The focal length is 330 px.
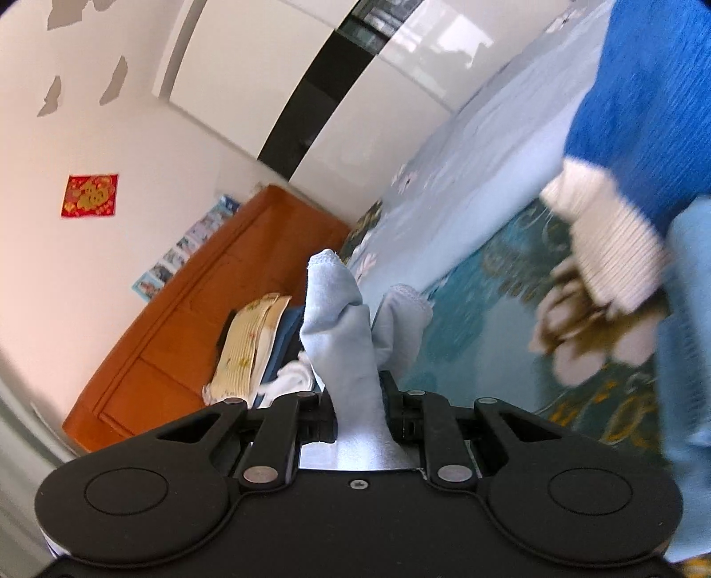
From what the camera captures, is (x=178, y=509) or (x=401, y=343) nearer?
(x=178, y=509)

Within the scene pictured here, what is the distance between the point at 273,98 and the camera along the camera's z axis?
1.824 m

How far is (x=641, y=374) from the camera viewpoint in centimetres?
16.1

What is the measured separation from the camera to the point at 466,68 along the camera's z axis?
142.3 cm

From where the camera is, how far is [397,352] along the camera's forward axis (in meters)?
0.149

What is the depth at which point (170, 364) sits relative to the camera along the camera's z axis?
1084 millimetres

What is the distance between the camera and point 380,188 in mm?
2060

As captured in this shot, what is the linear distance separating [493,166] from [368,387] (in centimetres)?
49.0

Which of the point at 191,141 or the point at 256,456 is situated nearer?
the point at 256,456

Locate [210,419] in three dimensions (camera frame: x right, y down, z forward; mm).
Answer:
(-40, 32, 76)

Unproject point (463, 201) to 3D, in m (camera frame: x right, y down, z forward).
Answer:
(0.171, -0.162, 0.526)

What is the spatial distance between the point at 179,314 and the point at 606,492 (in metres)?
1.426

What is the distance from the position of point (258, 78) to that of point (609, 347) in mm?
2286

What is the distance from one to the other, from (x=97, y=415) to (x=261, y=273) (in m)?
0.984

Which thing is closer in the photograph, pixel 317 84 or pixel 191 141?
pixel 317 84

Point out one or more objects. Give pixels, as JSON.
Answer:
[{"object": "blue sweater", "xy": [640, 111]}]

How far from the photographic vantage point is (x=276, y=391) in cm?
84.8

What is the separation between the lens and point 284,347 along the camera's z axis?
1105mm
